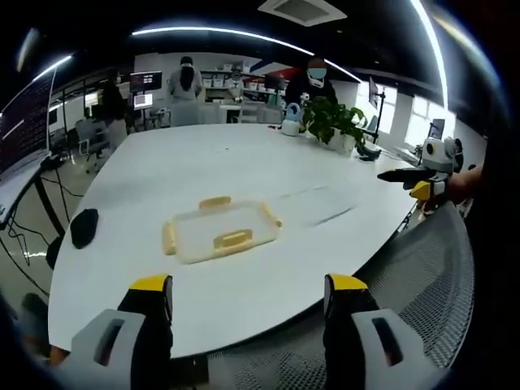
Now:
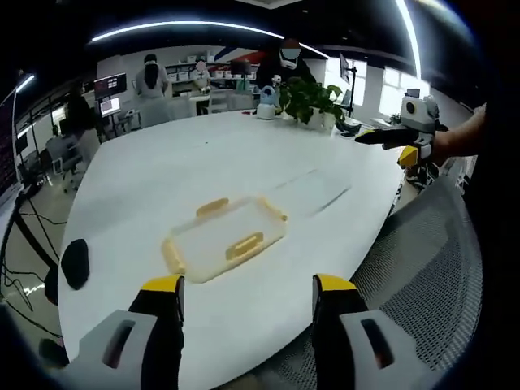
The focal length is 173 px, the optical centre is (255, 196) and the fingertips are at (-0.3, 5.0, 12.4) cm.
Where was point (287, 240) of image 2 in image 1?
[278, 244]
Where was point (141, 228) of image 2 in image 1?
[149, 210]
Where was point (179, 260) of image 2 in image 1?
[174, 240]
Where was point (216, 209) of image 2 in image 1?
[218, 205]
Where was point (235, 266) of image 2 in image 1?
[222, 256]
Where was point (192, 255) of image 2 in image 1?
[186, 239]
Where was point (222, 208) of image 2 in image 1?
[224, 205]
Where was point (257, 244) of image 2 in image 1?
[246, 240]
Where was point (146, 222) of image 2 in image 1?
[154, 206]
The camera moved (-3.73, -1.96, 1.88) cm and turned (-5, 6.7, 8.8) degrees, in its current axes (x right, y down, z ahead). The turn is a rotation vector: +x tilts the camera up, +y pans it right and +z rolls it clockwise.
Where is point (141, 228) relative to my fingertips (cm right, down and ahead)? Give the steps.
Same point in image 1: (149, 210)
Lens distortion: too large to triangulate
Depth by eye ≈ 26.0 cm
Right of the camera ≈ -20.7 cm
Down from the camera ≈ 5.8 cm
From the fingertips = (right, down, depth) - fingertips = (-20.7, 5.8, 26.0) - (-0.3, 5.0, 12.4) = (-20.4, 0.8, 13.6) cm
If I closed now, would that point be between the fingertips? no
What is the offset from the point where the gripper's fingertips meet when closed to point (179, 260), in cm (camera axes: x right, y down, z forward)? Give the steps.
Same point in image 1: (174, 240)
Lens distortion: noticeable, but triangulation still works here
With the camera's turn undone = (174, 240) rotated by (5, -6.7, -8.8) degrees = (157, 240)
Parallax in x = 157 - 179 = -22 px
Pixels from centre = 157 - 255 = -98 px
Depth = (focal length * move right - pixels from centre * move ahead) / parallax = (173 * (-3.73) - (-98) * 1.88) / (-22) = (-645.29 - (-184.24)) / (-22) = -461.05 / (-22) = 21.0 cm
Right of the camera ≈ -10.4 cm
Down from the camera ≈ 8.8 cm
From the fingertips = (right, down, depth) - fingertips = (-10.4, 8.8, 21.0) - (-0.3, 5.0, 12.4) = (-10.1, 3.8, 8.6) cm
If I closed now, would that point be between the fingertips? no
